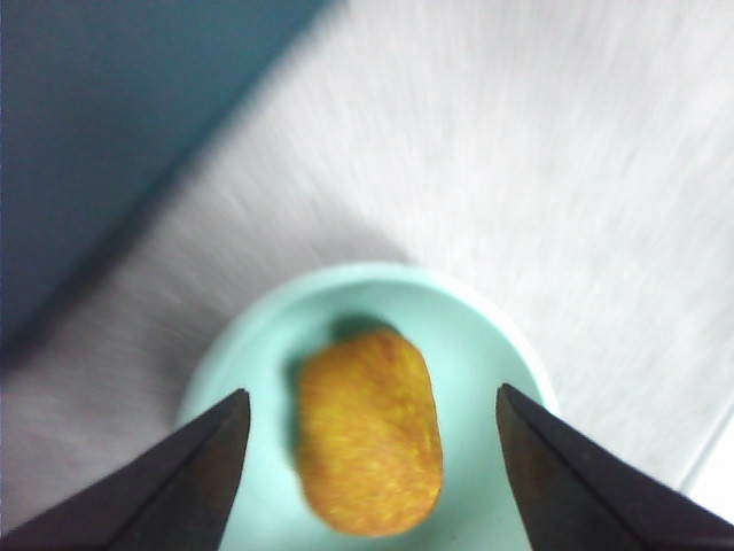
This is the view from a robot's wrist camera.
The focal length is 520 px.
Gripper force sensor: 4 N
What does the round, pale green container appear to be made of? It appears to be made of smooth plastic.
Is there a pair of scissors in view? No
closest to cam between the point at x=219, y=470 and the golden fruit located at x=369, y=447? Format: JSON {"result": "point at x=219, y=470"}
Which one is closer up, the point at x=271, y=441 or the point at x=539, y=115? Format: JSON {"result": "point at x=271, y=441"}
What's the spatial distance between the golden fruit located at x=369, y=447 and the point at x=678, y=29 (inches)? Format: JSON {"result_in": 9.9}
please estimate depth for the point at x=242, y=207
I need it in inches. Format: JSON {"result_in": 8.5}
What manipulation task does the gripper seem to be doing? Picking
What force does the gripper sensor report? 4 N
